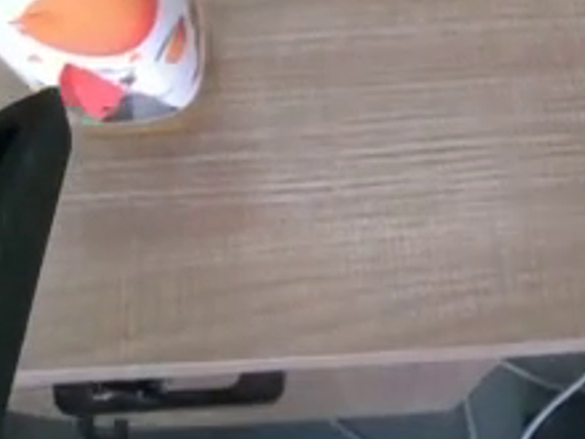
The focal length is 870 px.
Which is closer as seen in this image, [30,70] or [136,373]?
[30,70]

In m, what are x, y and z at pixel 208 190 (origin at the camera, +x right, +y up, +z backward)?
(-0.031, 0.012, -0.331)

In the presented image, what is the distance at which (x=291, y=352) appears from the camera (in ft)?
1.022

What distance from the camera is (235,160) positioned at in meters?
0.333

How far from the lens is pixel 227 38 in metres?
0.348

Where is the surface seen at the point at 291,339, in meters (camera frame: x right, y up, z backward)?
(0.000, -0.042, -0.313)

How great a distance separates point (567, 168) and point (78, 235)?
184 millimetres

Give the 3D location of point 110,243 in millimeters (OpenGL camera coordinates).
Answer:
(-67, -8, -329)

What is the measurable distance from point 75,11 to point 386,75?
13.9 centimetres

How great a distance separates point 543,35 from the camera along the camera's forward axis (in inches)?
13.26

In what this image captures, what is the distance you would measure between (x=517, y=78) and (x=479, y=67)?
1.5 centimetres

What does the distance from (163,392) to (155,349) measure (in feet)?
0.199

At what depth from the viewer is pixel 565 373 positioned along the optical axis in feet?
3.280

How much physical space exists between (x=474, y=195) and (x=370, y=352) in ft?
0.227

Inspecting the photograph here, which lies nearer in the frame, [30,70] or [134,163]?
[30,70]

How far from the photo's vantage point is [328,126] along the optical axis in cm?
33.4

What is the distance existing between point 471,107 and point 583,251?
0.223 feet

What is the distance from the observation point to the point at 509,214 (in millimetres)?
318

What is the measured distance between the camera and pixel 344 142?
1.086 feet

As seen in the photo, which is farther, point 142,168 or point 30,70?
point 142,168

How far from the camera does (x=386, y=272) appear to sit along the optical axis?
12.45 inches
